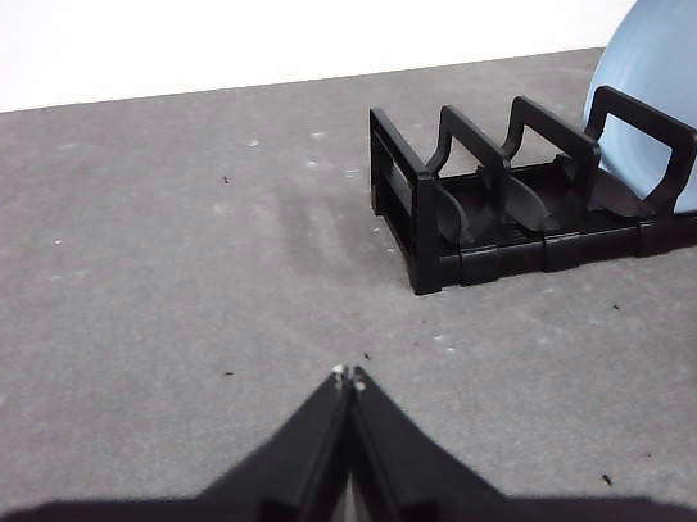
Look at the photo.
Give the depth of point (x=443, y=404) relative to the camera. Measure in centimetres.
27.7 cm from the camera.
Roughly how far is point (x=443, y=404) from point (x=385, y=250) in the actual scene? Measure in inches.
I get 5.7 in.
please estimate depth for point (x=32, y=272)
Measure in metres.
0.394 m.
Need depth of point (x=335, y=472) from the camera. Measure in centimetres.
About 10.3 cm from the camera.
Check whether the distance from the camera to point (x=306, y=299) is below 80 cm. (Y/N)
Y.
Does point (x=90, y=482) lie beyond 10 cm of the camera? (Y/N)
Y.
